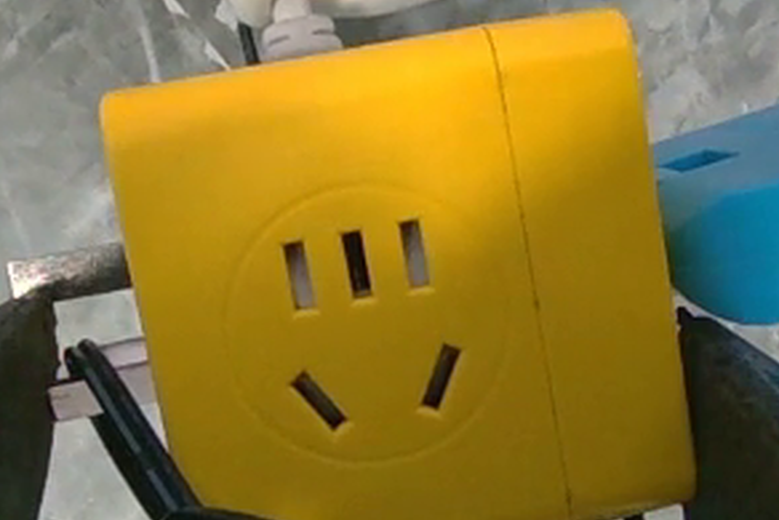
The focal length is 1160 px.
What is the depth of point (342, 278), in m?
0.124
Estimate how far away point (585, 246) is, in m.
0.126
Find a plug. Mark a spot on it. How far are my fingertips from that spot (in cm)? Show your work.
Where the fingertips would meet: pixel (373, 332), depth ~ 14.9 cm
Plug: pixel (388, 209), depth ~ 12.4 cm
Ahead = object depth - fingertip depth = 12.4 - 14.9 = -2.5 cm
Right of the fingertips ~ 0.3 cm
Down from the fingertips ~ -1.6 cm
Distance = sqrt(ahead**2 + right**2 + down**2) = sqrt((-2.5)**2 + 0.3**2 + (-1.6)**2) = 3.0 cm
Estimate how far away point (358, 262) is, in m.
0.126
